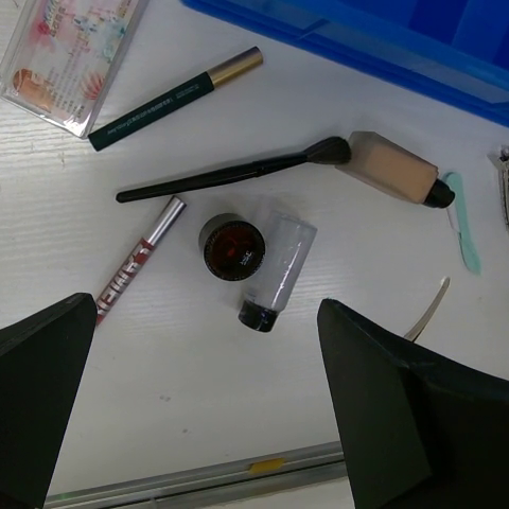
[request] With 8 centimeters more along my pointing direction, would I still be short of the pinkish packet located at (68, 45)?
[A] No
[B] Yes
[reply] B
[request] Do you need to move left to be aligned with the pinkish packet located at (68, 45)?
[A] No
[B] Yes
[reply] B
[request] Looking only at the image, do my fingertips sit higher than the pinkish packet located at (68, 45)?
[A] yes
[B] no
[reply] B
